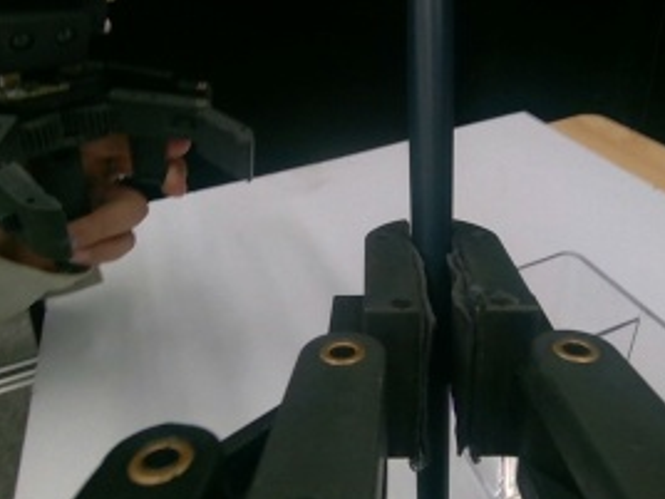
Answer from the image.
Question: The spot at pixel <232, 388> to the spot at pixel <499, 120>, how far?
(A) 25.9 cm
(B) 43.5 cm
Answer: (B)

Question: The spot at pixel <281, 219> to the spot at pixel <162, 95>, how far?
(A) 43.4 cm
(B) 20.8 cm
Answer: (B)

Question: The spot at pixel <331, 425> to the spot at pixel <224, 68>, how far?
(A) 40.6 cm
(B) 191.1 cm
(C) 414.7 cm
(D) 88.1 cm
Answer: (D)

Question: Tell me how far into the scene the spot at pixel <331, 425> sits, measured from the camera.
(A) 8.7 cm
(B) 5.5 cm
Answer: (B)

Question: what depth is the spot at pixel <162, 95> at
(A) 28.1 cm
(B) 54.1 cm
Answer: (A)

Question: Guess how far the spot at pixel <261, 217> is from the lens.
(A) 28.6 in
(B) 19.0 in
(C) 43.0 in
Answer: (B)

